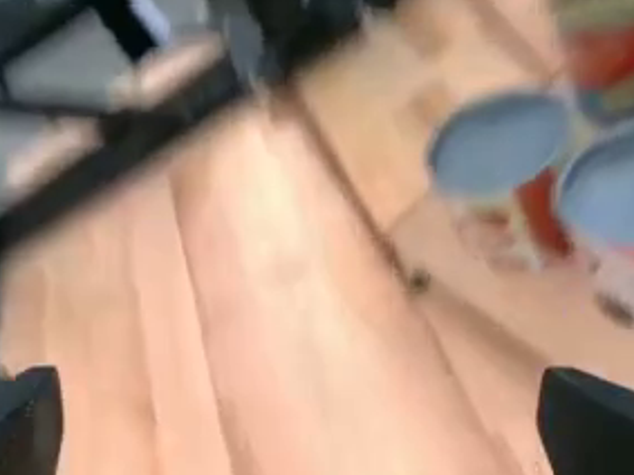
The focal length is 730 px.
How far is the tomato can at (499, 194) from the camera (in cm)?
34.8
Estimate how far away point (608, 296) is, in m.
0.291
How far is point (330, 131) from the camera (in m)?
0.566
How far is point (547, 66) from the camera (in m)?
0.483
